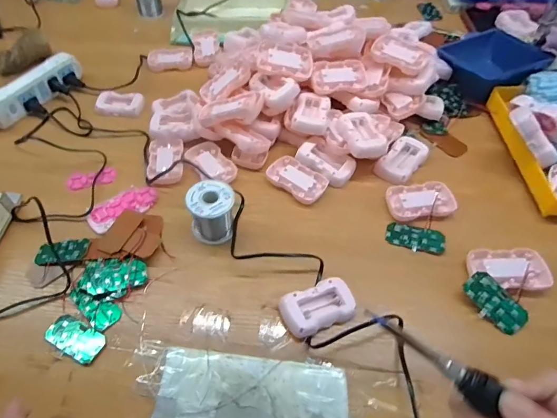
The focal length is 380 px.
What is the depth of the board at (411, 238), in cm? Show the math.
Edge pixels: (385, 233), (445, 244)
True size ~ 8.2 cm
Size in the image = sqrt((445 - 385)**2 + (244 - 233)**2) = 61 px
Depth = focal length * true size / size in the image = 380 * 8.2 / 61 = 51.1 cm
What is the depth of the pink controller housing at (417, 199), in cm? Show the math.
Edge pixels: (387, 206), (455, 197)
True size ~ 9.6 cm
Size in the image = sqrt((455 - 387)**2 + (206 - 197)**2) = 69 px
Depth = focal length * true size / size in the image = 380 * 9.6 / 69 = 52.9 cm
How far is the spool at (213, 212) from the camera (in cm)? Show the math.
Edge pixels: (209, 179), (210, 244)
True size ~ 8.8 cm
Size in the image = sqrt((210 - 209)**2 + (244 - 179)**2) = 65 px
Depth = focal length * true size / size in the image = 380 * 8.8 / 65 = 51.4 cm
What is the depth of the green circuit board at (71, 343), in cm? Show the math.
Edge pixels: (50, 325), (98, 354)
True size ~ 6.7 cm
Size in the image = sqrt((98 - 50)**2 + (354 - 325)**2) = 56 px
Depth = focal length * true size / size in the image = 380 * 6.7 / 56 = 45.5 cm
